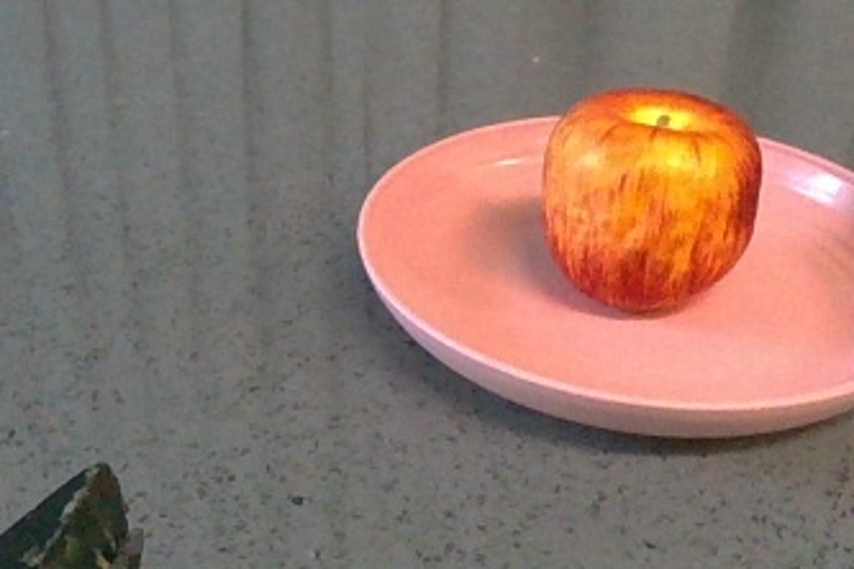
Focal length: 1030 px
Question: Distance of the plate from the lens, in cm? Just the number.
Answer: 33.0

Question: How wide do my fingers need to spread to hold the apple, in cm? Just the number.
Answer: 6.6

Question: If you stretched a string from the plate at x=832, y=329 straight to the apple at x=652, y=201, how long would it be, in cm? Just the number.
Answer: 8.1

